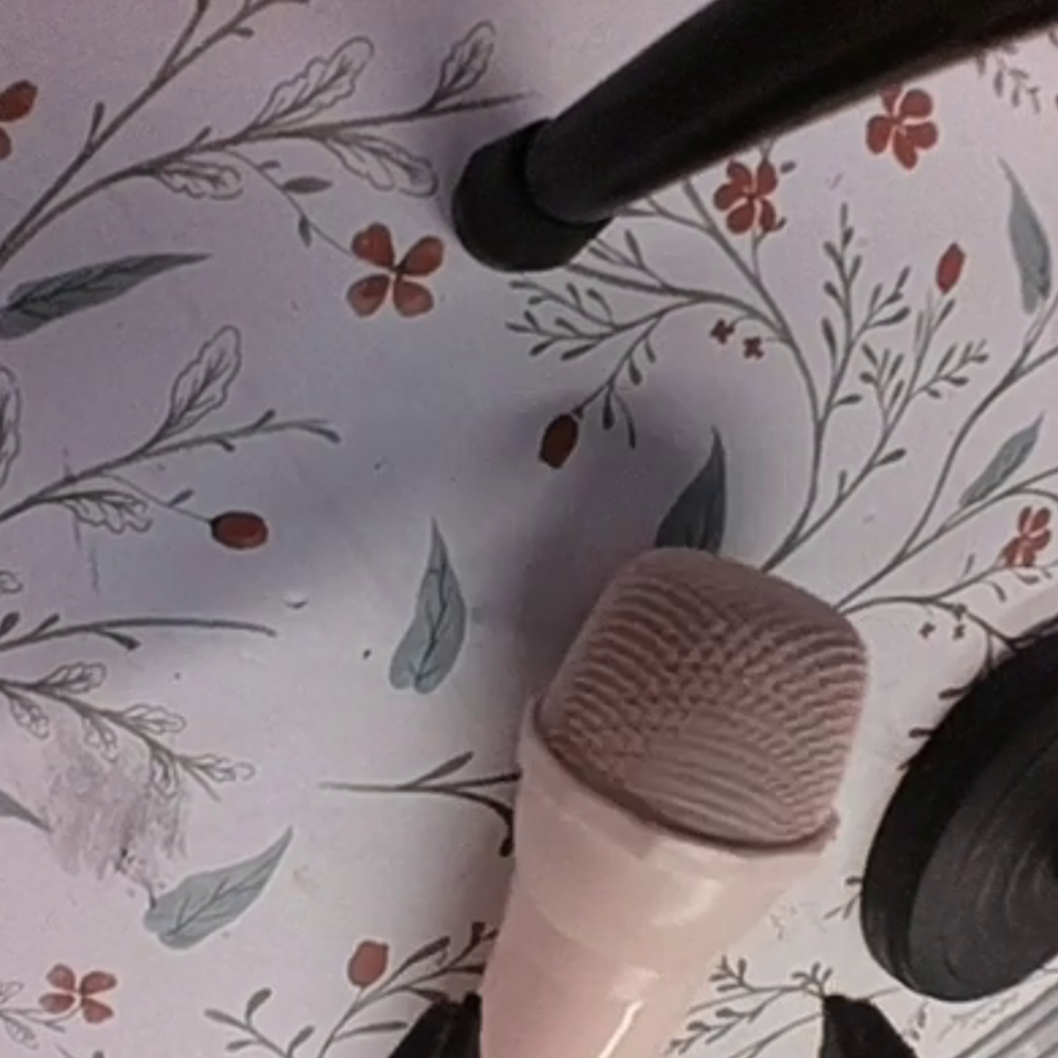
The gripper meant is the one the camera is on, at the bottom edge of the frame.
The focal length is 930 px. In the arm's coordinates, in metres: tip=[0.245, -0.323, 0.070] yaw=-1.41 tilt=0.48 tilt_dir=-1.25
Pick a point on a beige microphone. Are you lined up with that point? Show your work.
Beige microphone: pixel (684, 750)
Where the gripper would land: (538, 873)
Offset right in the image ≈ 0.017 m
Offset up in the image ≈ 0.021 m
Image right, in the arm's axes = (cos(yaw), sin(yaw)) = (cos(-1.41), sin(-1.41)) = (0.160, -0.987)
Image up, in the arm's axes = (-sin(yaw), cos(yaw)) = (0.987, 0.160)
Move = offset right × image right + offset up × image up = 0.017 × (0.160, -0.987) + 0.021 × (0.987, 0.160) = (0.023, -0.013) m
Goal = tip + move = (0.245, -0.323) + (0.023, -0.013) = (0.268, -0.336) m
Length of the move = √(0.023² + (-0.013)²) = 0.026 m
Lined up (within 0.02 m)? 0.026 ≥ 0.02, so no
